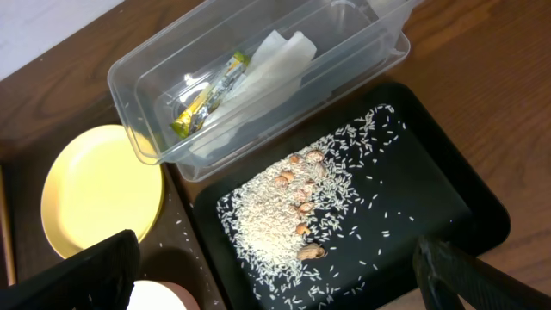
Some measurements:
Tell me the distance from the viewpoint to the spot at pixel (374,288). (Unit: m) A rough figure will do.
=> Estimated at 0.29 m.
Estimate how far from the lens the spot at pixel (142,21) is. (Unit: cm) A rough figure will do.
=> That's 44 cm.
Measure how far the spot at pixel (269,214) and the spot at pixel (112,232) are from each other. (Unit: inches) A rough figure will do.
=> The distance is about 8 in.
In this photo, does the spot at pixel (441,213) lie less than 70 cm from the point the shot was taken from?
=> Yep.
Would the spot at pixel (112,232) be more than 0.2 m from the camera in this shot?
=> Yep.
